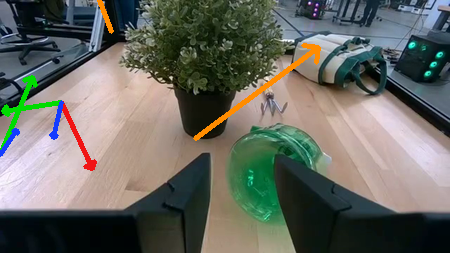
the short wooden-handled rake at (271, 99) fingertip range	34.3 cm
